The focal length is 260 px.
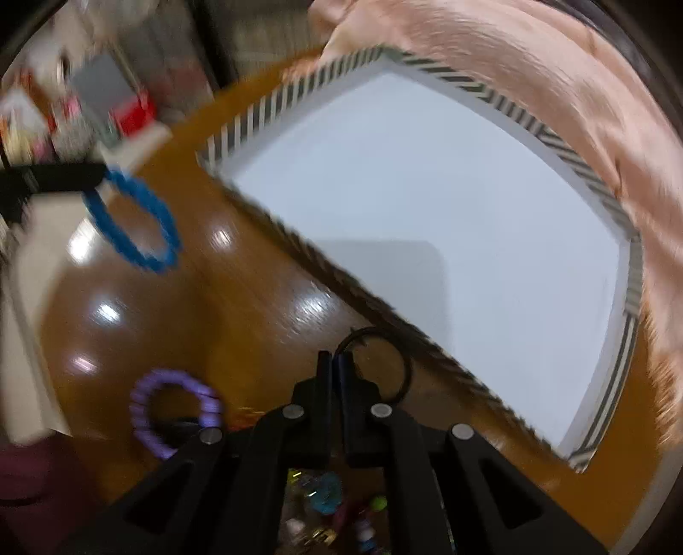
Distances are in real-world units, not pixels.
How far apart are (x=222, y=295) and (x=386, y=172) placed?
0.138 meters

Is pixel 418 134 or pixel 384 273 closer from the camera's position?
pixel 384 273

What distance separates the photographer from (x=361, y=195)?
0.534 feet

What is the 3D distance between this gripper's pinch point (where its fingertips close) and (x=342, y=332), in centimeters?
2.0

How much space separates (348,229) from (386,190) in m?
0.040

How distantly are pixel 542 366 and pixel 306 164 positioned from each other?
0.215 meters

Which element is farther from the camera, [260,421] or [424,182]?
[424,182]

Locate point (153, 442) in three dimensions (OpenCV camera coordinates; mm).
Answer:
(-110, 93, 114)

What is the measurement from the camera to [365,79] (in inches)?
7.75

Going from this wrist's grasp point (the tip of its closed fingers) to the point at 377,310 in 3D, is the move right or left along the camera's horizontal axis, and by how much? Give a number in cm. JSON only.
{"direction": "right", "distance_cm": 2.4}

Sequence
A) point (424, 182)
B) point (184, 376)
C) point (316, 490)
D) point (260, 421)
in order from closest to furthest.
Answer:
1. point (260, 421)
2. point (316, 490)
3. point (184, 376)
4. point (424, 182)

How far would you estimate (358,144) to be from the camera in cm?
17.6

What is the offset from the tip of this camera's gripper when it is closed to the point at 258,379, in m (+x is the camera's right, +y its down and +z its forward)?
(-0.042, 0.013, 0.009)

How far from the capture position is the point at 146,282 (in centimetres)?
16.2

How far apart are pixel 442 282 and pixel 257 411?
0.130 meters

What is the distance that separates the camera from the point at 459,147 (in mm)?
170

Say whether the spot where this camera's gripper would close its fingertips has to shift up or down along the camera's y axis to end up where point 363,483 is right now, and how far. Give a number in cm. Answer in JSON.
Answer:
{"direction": "down", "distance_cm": 7.1}

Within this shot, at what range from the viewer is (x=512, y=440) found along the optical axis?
114 millimetres

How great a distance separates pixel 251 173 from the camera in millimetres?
176

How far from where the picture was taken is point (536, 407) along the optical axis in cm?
11.7

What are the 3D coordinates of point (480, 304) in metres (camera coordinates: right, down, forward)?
(0.090, 0.007, 0.138)

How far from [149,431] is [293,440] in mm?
124

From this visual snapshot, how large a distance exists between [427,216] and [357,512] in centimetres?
18.6

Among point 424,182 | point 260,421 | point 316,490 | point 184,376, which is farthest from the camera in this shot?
point 424,182

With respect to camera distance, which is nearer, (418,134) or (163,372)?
(163,372)

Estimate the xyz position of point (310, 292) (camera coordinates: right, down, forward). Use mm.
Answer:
(-12, 0, 150)

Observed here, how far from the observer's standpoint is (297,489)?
115 millimetres
